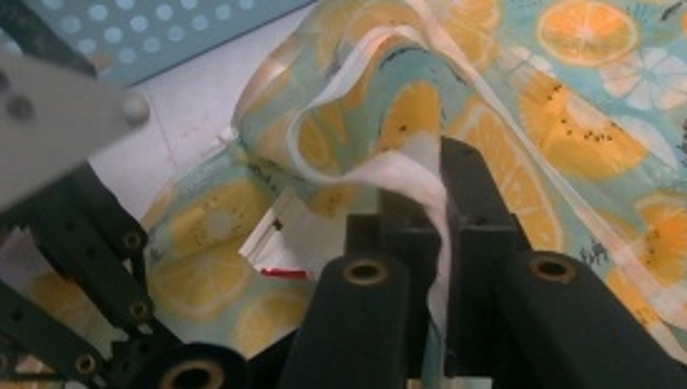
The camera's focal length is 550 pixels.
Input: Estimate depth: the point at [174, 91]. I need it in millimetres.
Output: 318
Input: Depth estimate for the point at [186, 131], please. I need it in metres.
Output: 0.30
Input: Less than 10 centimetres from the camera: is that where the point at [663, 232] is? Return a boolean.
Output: False
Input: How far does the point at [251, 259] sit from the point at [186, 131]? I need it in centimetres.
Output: 13
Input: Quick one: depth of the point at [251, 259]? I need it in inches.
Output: 8
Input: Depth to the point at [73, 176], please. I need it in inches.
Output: 7
